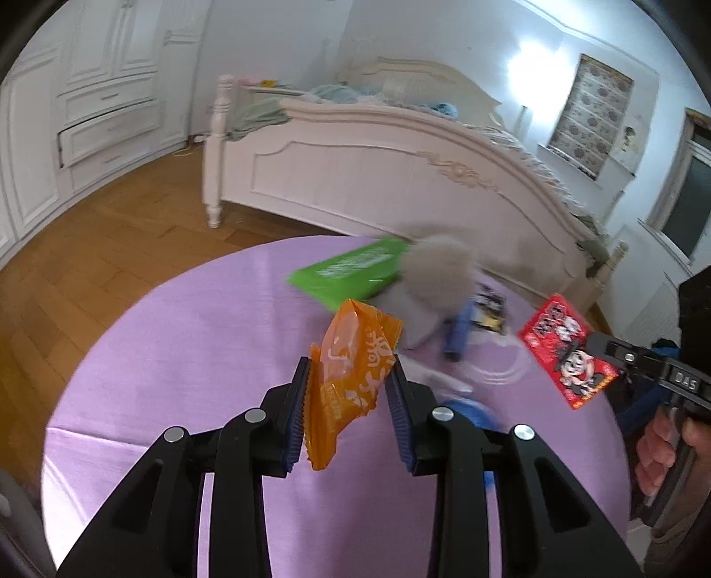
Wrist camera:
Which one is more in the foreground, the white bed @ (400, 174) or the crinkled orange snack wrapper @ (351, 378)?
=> the crinkled orange snack wrapper
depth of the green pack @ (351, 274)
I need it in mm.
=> around 227 millimetres
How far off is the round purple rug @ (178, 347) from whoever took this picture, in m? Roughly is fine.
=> around 0.16 metres
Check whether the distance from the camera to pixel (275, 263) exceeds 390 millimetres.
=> no
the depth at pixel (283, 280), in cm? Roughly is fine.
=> around 23 centimetres
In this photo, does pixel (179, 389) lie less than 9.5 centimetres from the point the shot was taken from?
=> no
